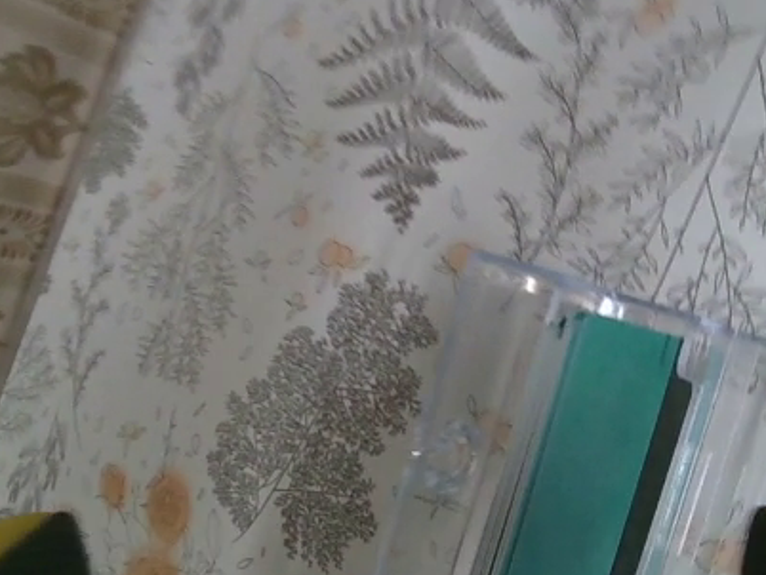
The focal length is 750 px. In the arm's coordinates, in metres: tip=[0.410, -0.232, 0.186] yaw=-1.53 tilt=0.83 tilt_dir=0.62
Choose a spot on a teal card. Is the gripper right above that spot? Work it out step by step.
Teal card: pixel (580, 501)
Going straight down, the gripper lands at: (618, 491)
Error right in the picture ~ -0.005 m
Error up in the picture ~ -0.002 m
Picture right, in the arm's axes = (cos(yaw), sin(yaw)) = (cos(-1.53), sin(-1.53)) = (0.041, -0.999)
Picture up, in the arm's axes = (-sin(yaw), cos(yaw)) = (0.999, 0.041)
Move = error right * picture right + error up * picture up = -0.005 * (0.041, -0.999) + (-0.002) * (0.999, 0.041) = (-0.002, 0.005) m
Goal = tip + move = (0.410, -0.232) + (-0.002, 0.005) = (0.408, -0.227) m
Length of the move = sqrt((-0.002)**2 + 0.005**2) = 0.005 m
Lined up (within 0.02 m)? 0.005 < 0.02, so yes
